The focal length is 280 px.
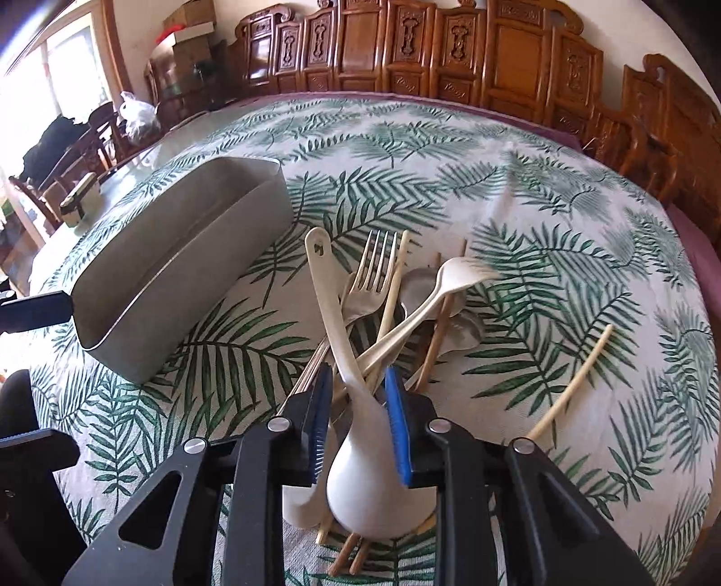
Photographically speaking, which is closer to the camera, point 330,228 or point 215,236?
point 215,236

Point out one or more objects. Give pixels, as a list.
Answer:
- cream spoon [356, 406]

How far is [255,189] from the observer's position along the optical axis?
0.177m

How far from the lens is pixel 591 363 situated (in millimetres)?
134

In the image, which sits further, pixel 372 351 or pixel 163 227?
pixel 163 227

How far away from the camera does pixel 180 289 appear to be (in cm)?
15.5

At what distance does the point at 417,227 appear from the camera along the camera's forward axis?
21.9 cm

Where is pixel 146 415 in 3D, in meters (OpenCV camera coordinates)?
(-0.147, 0.076, 0.138)

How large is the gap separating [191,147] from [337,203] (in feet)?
1.572

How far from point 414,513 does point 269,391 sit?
0.336 feet

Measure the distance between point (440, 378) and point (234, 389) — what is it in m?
0.121

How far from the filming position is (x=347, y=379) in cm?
12.5

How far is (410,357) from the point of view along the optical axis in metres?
0.154

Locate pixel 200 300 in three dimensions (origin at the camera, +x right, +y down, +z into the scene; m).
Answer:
(-0.112, -0.003, 0.174)

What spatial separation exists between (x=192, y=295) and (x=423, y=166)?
27.0 cm

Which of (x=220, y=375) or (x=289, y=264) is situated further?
(x=289, y=264)

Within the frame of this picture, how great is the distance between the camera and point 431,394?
0.141 metres

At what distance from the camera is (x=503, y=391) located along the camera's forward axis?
0.449ft
